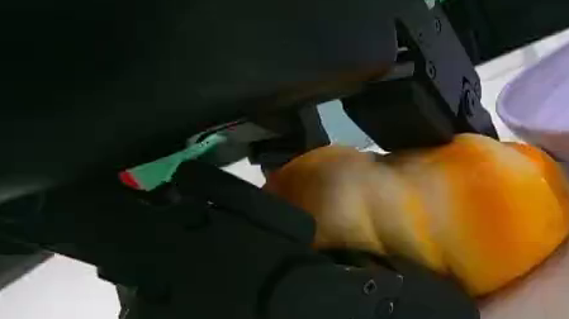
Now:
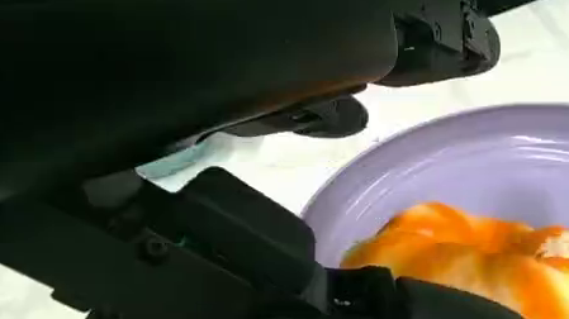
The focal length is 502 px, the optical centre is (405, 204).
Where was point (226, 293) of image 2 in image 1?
on the gripper
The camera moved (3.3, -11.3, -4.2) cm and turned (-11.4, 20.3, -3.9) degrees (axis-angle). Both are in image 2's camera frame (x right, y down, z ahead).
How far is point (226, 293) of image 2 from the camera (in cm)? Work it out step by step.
Same point in image 1: it moves with the camera, so can't triangulate
Depth ≈ 8.6 cm
